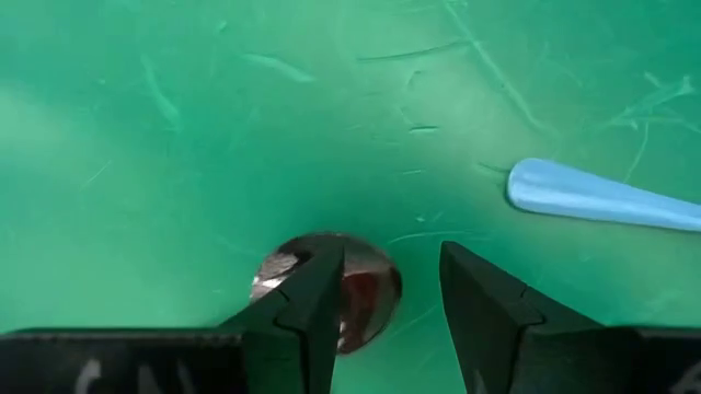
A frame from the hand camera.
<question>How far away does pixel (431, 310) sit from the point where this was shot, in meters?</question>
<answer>It's 0.140 meters away.</answer>
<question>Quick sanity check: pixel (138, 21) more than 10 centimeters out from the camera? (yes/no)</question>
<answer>Yes</answer>
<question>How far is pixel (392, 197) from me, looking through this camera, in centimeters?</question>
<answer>Close to 14.7 centimeters.</answer>
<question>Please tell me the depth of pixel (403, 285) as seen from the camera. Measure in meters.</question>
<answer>Somewhere near 0.143 meters.</answer>
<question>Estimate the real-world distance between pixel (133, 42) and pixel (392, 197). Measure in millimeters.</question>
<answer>Looks like 162 millimeters.</answer>
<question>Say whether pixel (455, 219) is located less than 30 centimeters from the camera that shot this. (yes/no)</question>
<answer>Yes</answer>
